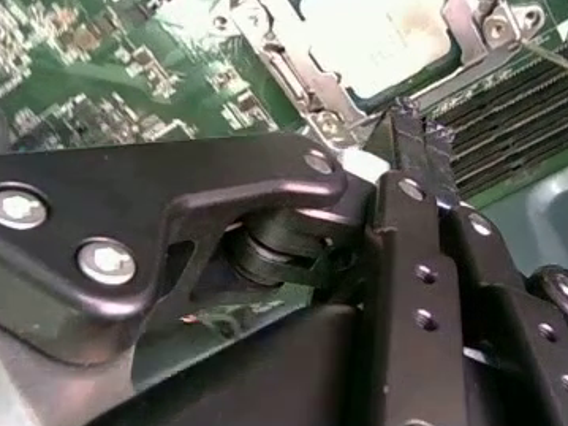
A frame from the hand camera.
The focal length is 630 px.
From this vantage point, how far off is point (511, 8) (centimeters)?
It's about 20.8 cm away.
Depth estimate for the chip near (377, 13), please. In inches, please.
Estimated at 8.1 in.
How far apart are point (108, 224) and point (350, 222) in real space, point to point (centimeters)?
They're about 4.7 cm apart.
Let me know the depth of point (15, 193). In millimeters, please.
It's 77 mm away.
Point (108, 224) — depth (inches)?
Around 3.1 in.
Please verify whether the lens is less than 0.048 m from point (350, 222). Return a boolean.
false
